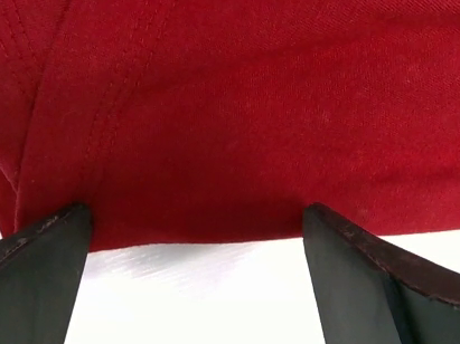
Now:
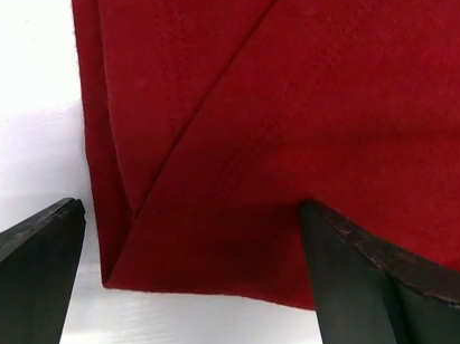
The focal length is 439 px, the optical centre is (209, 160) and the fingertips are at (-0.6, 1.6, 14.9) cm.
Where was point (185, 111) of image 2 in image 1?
[30, 70]
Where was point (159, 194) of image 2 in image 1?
[35, 160]
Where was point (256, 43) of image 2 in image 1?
out of view
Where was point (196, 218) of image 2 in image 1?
[81, 176]
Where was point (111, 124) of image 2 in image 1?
out of view
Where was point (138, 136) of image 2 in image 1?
out of view
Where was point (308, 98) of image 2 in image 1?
[160, 32]
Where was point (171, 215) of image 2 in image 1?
[54, 178]
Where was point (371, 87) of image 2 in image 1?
[227, 6]
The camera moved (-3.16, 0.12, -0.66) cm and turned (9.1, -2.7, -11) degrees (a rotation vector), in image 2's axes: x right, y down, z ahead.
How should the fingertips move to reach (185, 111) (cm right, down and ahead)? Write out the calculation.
Match in image 1: (30, 70)
Lens distortion: small
Without the rotation = (30, 70) rotated by (-9.1, 2.7, 11) degrees = (71, 112)
Shift in x = 71 - 185 = -114 px
Pixels from centre = 71 - 209 = -138 px
Depth = (focal length × move right - pixels from centre × move ahead) / shift = (439 × (-3.16) - (-138) × (-0.66)) / (-114) = (-1387.24 - 91.08) / (-114) = -1478.32 / (-114) = 13.0 cm
Right of the camera = (x - centre x) × depth / focal length = (185 - 209) × 13.0 / 439 = -0.7 cm
Down from the camera = (y - centre y) × depth / focal length = (111 - 160) × 13.0 / 439 = -1.5 cm
From the fingertips = (right, down, depth) - fingertips = (-0.7, -1.5, 13.0) - (-0.6, 1.6, 14.9) = (-0.1, -3.1, -1.9) cm
Between the fingers? no
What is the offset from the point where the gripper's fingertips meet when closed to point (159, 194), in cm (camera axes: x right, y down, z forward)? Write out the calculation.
Match in image 1: (35, 160)
Lens distortion: small
Without the rotation = (35, 160) rotated by (-9.1, 2.7, 11) degrees = (54, 198)
Shift in x = 54 - 159 = -105 px
Pixels from centre = 54 - 209 = -155 px
Depth = (focal length × move right - pixels from centre × move ahead) / shift = (439 × (-3.16) - (-155) × (-0.66)) / (-105) = (-1387.24 - 102.3) / (-105) = -1489.54 / (-105) = 14.2 cm
Right of the camera = (x - centre x) × depth / focal length = (159 - 209) × 14.2 / 439 = -1.6 cm
Down from the camera = (y - centre y) × depth / focal length = (194 - 160) × 14.2 / 439 = 1.1 cm
From the fingertips = (right, down, depth) - fingertips = (-1.6, 1.1, 14.2) - (-0.6, 1.6, 14.9) = (-1.0, -0.5, -0.7) cm
Between the fingers? yes
